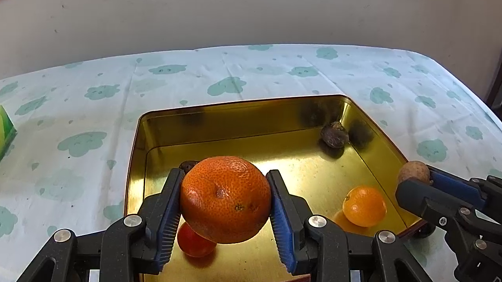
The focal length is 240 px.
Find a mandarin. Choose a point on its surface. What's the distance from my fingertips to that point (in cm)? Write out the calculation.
Where the fingertips would meet: pixel (224, 175), depth ~ 13.1 cm
Mandarin: pixel (225, 199), depth ~ 9.4 cm
Ahead = object depth - fingertip depth = 9.4 - 13.1 = -3.7 cm
Right of the fingertips ~ 0.0 cm
Down from the fingertips ~ 0.0 cm
Straight-line distance = sqrt(ahead**2 + right**2 + down**2) = sqrt((-3.7)**2 + 0.0**2 + 0.0**2) = 3.7 cm
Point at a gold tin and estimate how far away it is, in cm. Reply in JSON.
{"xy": [372, 130], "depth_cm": 22.0}
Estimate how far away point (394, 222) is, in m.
0.172
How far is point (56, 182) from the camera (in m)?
0.211
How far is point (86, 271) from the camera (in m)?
0.063
